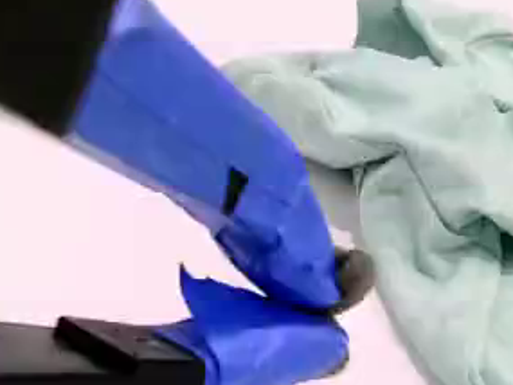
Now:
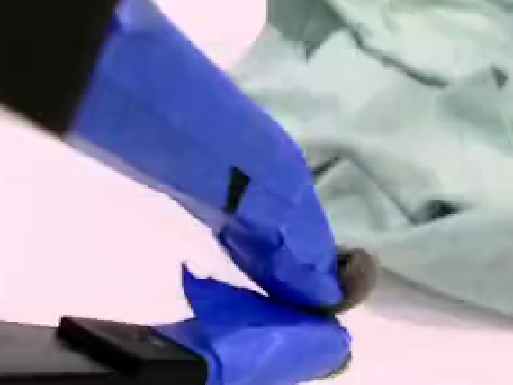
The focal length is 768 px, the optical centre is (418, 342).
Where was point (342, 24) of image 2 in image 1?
[427, 50]
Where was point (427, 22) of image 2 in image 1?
[505, 62]
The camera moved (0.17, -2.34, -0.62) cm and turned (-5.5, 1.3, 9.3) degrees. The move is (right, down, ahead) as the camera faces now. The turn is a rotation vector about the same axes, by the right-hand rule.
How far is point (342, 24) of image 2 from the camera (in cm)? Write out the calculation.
Match in image 1: (427, 50)
Lens distortion: too large to triangulate
Estimated depth: about 35.3 cm
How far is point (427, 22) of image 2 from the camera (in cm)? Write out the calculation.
Match in image 1: (505, 62)
Lens distortion: too large to triangulate
Estimated depth: about 37.1 cm
